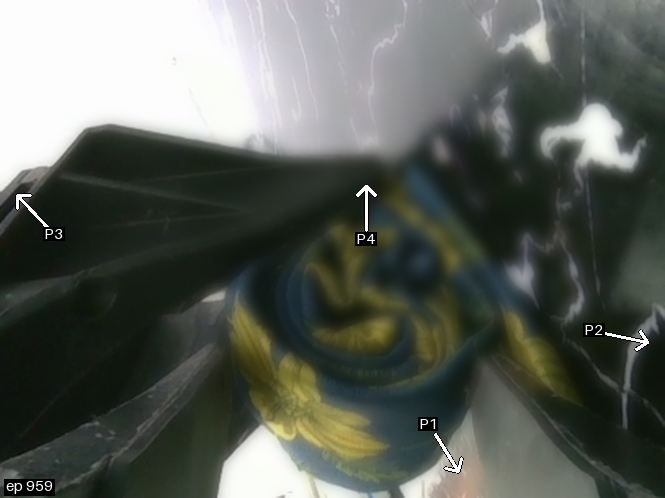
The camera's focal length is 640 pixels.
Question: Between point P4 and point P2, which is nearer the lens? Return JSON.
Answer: {"answer": "point P2"}

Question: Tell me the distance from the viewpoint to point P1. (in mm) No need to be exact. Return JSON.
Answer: {"answer_mm": 229}

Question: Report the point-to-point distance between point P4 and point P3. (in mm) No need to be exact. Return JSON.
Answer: {"answer_mm": 88}

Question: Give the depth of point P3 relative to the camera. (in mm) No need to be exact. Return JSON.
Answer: {"answer_mm": 164}

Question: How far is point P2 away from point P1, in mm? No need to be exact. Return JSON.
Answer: {"answer_mm": 146}

